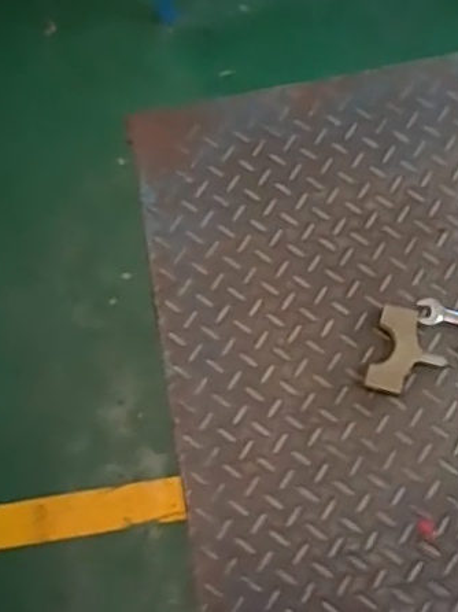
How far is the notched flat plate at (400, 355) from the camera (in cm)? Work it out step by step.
Edge pixels: (398, 306), (398, 395)
Real size ≈ 9.9 cm
Size in pixels = 395 - 306 = 89 px
Focal length ≈ 780 px
Depth = focal length * real size / size in pixels = 780 * 9.9 / 89 = 86.8 cm
